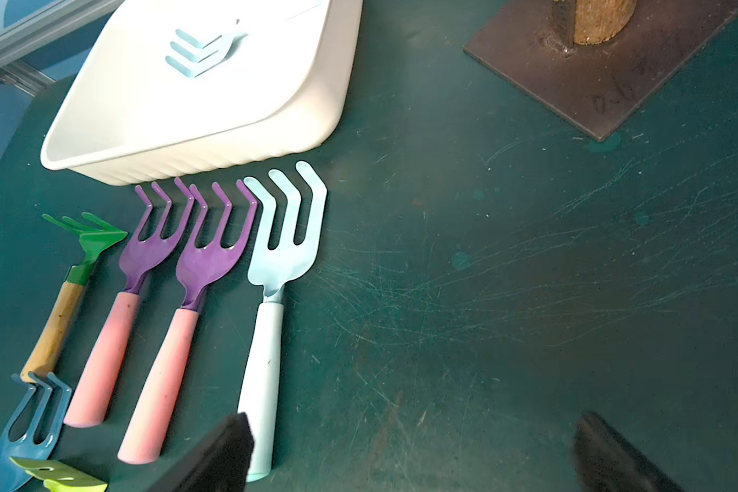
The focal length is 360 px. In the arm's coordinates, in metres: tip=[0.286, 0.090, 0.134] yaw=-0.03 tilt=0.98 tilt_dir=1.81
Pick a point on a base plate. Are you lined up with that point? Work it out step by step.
Base plate: at (593, 81)
Going straight down, the gripper lands at: (488, 441)
Error right in the image: about 0.097 m
Error up in the image: about 0.214 m
Image right, in the arm's axes = (cos(yaw), sin(yaw)) = (cos(-0.03), sin(-0.03)) = (1.000, -0.030)
Image up, in the arm's axes = (-sin(yaw), cos(yaw)) = (0.030, 1.000)
Move = error right * image right + error up * image up = 0.097 * (1.000, -0.030) + 0.214 * (0.030, 1.000) = (0.103, 0.211) m
Target = tip + move = (0.286, 0.090) + (0.103, 0.211) = (0.389, 0.301) m
Distance to move = sqrt(0.103^2 + 0.211^2) = 0.235 m
Lined up (within 0.02 m)? 0.235 >= 0.02, so no
